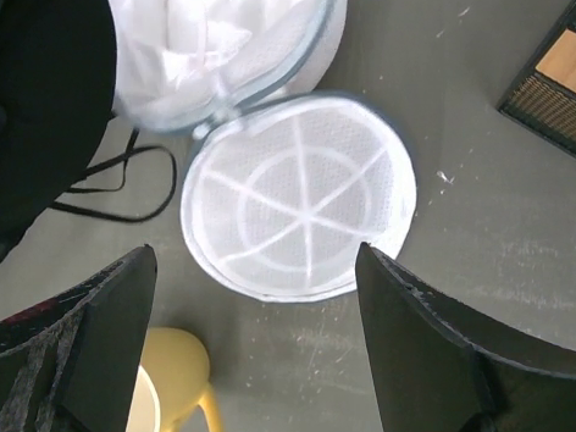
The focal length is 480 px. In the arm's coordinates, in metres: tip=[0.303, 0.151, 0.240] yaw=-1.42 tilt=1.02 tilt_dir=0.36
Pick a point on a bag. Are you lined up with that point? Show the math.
Bag: at (14, 9)
Where the gripper would land if lowered straight down: (342, 250)
Gap right in the image: about -0.088 m
Gap up in the image: about 0.086 m
Image right, in the arm's axes = (cos(yaw), sin(yaw)) = (cos(-1.42), sin(-1.42)) = (0.150, -0.989)
Image up, in the arm's axes = (-sin(yaw), cos(yaw)) = (0.989, 0.150)
Move = gap right * image right + gap up * image up = -0.088 * (0.150, -0.989) + 0.086 * (0.989, 0.150) = (0.072, 0.100) m
Target = tip + move = (0.303, 0.151) + (0.072, 0.100) = (0.375, 0.251) m
Distance to move = sqrt(0.072^2 + 0.100^2) = 0.123 m
Lined up (within 0.02 m)? 0.123 >= 0.02, so no
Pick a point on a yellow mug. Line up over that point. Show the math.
Yellow mug: at (173, 387)
Where the gripper would land if lowered straight down: (342, 250)
Gap right in the image: about -0.108 m
Gap up in the image: about -0.092 m
Image right, in the arm's axes = (cos(yaw), sin(yaw)) = (cos(-1.42), sin(-1.42)) = (0.150, -0.989)
Image up, in the arm's axes = (-sin(yaw), cos(yaw)) = (0.989, 0.150)
Move = gap right * image right + gap up * image up = -0.108 * (0.150, -0.989) + (-0.092) * (0.989, 0.150) = (-0.107, 0.093) m
Target = tip + move = (0.303, 0.151) + (-0.107, 0.093) = (0.196, 0.244) m
Distance to move = sqrt((-0.107)^2 + 0.093^2) = 0.142 m
Already lined up (within 0.02 m)? 0.142 >= 0.02, so no
